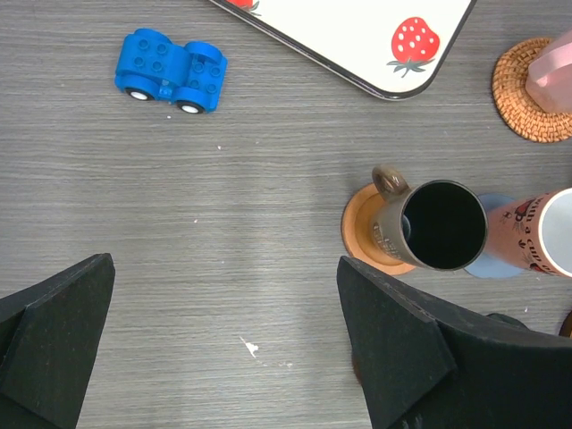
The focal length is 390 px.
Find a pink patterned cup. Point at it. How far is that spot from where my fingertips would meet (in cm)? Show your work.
Where the fingertips would meet: at (223, 263), depth ≈ 14.9 cm
Pink patterned cup: at (548, 237), depth ≈ 29.8 cm
Ahead = object depth - fingertip depth = 29.8 - 14.9 = 14.9 cm
Right of the fingertips ≈ 25.0 cm
Down from the fingertips ≈ -0.1 cm
Total distance = sqrt(ahead^2 + right^2 + down^2) = sqrt(14.9^2 + 25.0^2 + (-0.1)^2) = 29.1 cm
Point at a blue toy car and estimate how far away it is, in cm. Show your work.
Position in the image: (172, 73)
Edge pixels: (118, 58), (222, 84)
Size in pixels = sqrt((222 - 118)^2 + (84 - 58)^2) = 107 px
Actual size ≈ 9.3 cm
Distance from the camera = focal length * actual size / size in pixels = 390 * 9.3 / 107 = 33.9 cm
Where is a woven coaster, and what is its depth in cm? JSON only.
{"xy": [542, 127], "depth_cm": 37.9}
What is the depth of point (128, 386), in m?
0.347
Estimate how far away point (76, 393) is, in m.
0.113
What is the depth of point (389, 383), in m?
0.101
